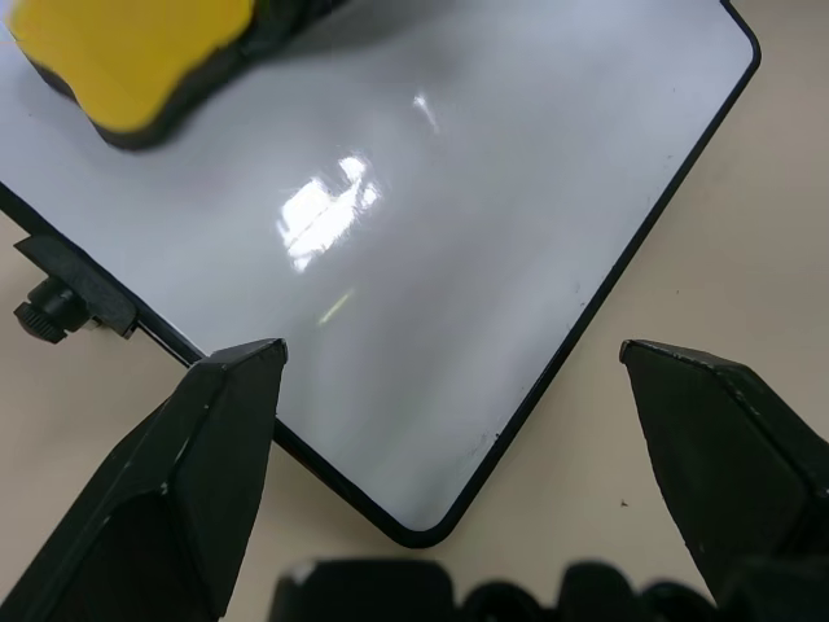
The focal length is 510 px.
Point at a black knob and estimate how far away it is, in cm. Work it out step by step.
Location: (53, 311)
Edges: (30, 291), (70, 331)
Apparent size = √((70 − 30)² + (331 − 291)²) = 57 px
Real size ≈ 1.3 cm
Depth = focal length × real size ÷ apparent size = 510 × 1.3 ÷ 57 = 11.6 cm
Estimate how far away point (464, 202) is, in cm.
16.8
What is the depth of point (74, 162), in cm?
13.0
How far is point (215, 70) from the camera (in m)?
0.143
